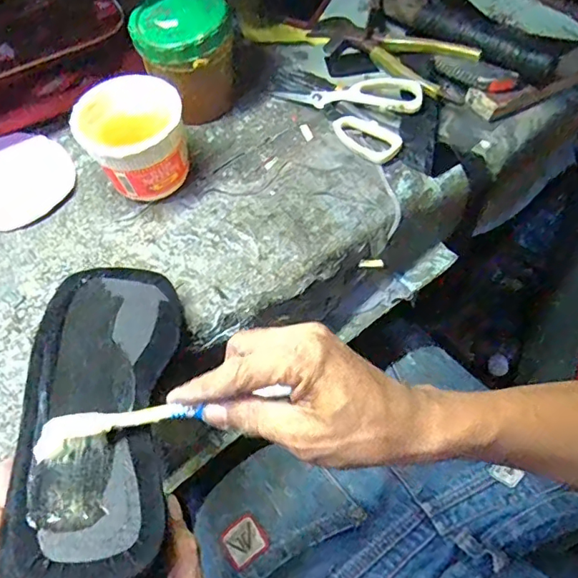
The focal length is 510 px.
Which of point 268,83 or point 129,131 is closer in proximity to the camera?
point 129,131

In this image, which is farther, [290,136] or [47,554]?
[290,136]

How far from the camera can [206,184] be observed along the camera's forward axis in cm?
50.3

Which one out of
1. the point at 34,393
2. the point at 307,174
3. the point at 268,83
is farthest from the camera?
the point at 268,83

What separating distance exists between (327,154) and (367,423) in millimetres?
323

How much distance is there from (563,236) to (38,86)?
86.9cm

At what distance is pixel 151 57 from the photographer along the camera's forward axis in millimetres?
467

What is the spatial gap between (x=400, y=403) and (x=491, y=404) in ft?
0.202

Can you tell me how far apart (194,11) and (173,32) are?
0.029 metres

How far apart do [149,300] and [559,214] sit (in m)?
0.787

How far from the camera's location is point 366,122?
1.745 ft

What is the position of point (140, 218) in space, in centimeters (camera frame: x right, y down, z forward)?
(-14.1, -6.7, 48.5)

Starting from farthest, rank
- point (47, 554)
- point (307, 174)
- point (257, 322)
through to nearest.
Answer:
1. point (307, 174)
2. point (257, 322)
3. point (47, 554)

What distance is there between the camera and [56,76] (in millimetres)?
541

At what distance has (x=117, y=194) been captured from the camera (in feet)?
1.628

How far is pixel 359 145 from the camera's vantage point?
52.7 centimetres

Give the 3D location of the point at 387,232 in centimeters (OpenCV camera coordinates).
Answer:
(9.6, -5.6, 50.1)

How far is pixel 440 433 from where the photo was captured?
0.294m

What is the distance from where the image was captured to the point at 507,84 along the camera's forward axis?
53.1 cm

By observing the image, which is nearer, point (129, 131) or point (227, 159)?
point (129, 131)

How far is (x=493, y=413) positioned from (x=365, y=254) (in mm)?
231

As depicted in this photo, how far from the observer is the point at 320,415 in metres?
0.283

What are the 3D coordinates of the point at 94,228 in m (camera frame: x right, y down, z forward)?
(-0.184, -0.057, 0.480)
